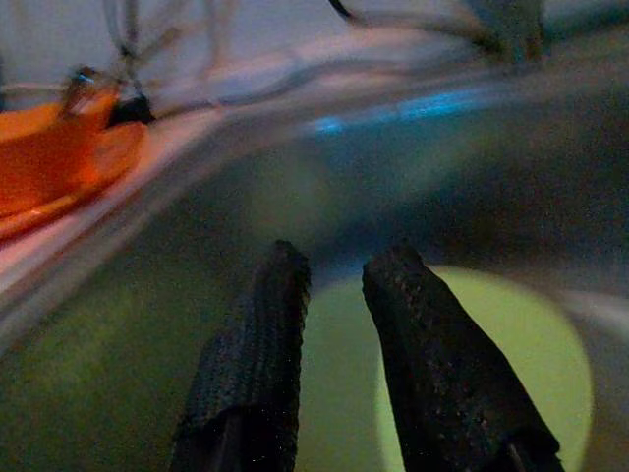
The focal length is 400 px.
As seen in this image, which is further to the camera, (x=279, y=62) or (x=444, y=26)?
(x=279, y=62)

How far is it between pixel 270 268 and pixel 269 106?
1.164 ft

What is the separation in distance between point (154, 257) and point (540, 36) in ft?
0.972

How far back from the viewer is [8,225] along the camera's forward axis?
0.943ft

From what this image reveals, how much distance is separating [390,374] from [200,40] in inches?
17.01

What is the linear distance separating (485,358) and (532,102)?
267mm

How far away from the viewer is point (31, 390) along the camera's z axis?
184mm

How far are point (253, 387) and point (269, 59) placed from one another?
0.405 meters

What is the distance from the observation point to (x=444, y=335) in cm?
6.5

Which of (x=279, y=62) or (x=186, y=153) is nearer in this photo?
(x=186, y=153)

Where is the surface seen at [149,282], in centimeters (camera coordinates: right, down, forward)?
(-10.6, 3.2, 25.4)

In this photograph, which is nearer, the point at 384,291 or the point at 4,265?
the point at 384,291

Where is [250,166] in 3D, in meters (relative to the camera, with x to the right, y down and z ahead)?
(-0.053, -0.055, 0.328)

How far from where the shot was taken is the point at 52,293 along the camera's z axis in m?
0.209

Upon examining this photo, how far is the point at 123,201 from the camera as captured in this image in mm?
291

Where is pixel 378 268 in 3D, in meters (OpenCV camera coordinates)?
(0.015, 0.008, 0.090)

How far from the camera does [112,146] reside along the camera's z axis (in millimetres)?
345

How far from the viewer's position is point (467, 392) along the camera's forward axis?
58 mm

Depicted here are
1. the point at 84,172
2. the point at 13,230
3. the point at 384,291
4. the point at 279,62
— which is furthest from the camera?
the point at 279,62

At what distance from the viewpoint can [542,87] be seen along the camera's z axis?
26.6cm

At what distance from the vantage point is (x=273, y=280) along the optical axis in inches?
3.23

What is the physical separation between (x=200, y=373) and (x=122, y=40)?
1.568 feet

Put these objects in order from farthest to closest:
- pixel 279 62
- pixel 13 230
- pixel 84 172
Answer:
pixel 279 62, pixel 84 172, pixel 13 230
